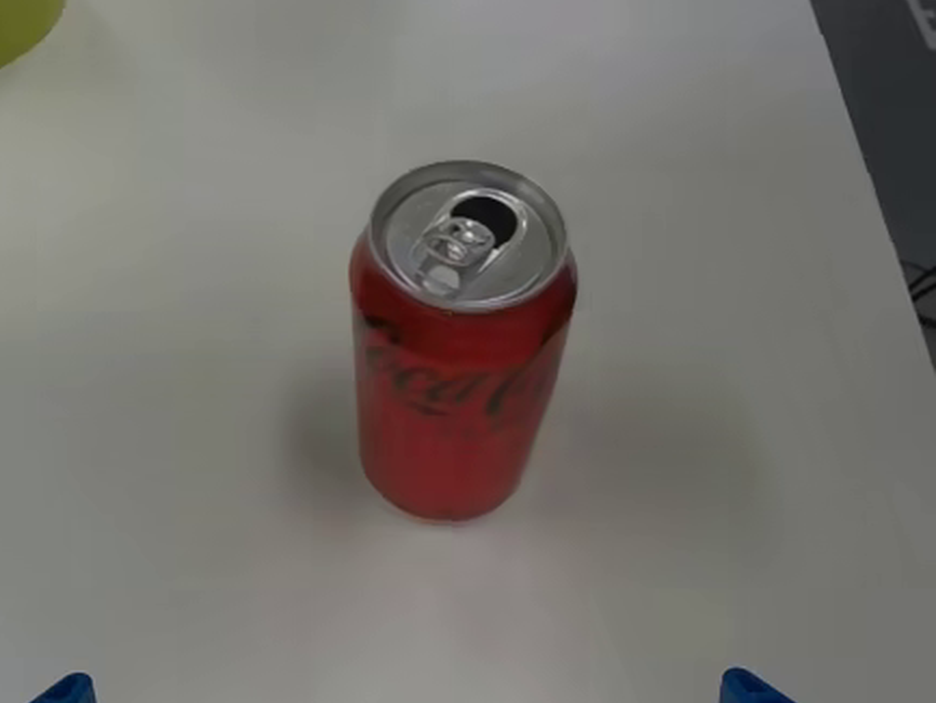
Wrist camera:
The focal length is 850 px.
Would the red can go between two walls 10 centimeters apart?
yes

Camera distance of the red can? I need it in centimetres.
about 22.0 centimeters

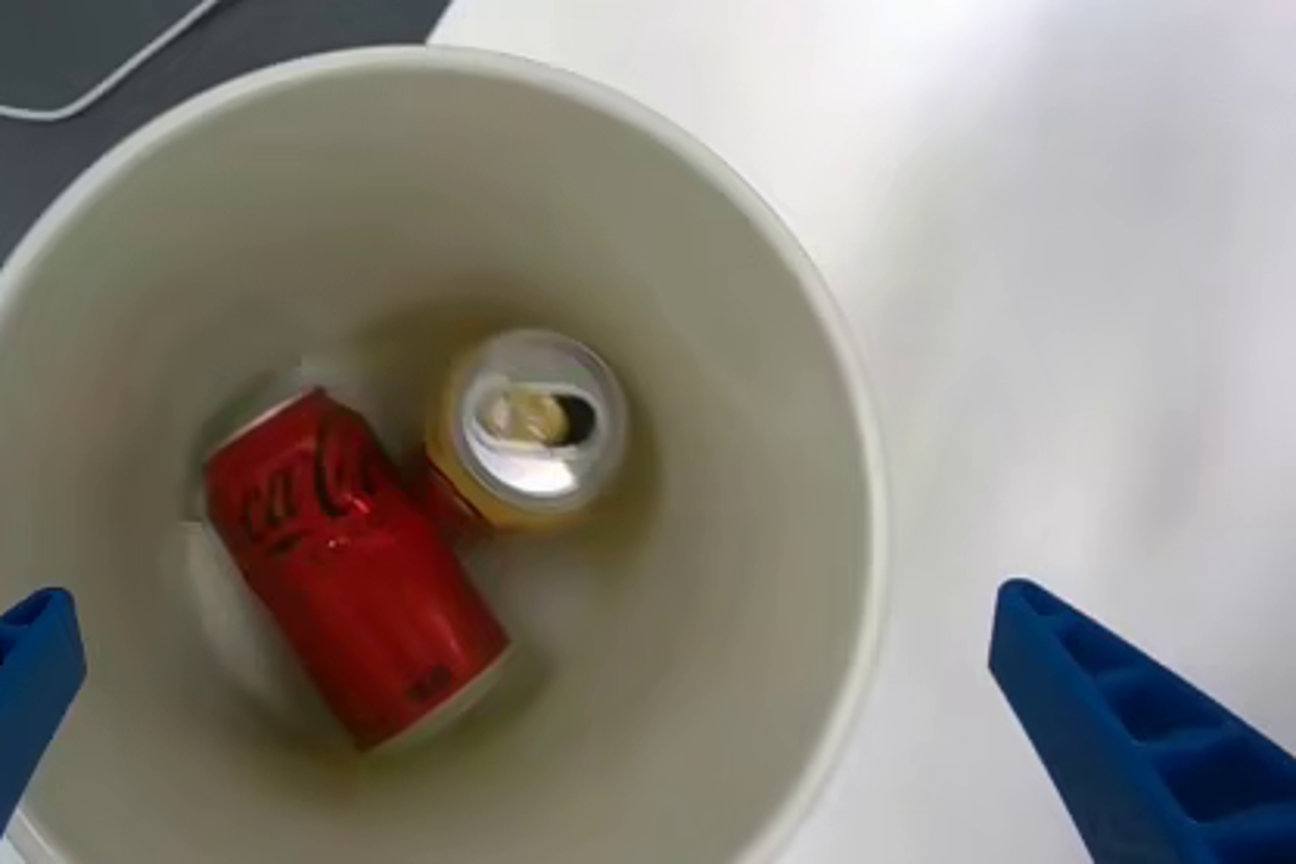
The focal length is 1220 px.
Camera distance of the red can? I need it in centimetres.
about 39.9 centimeters

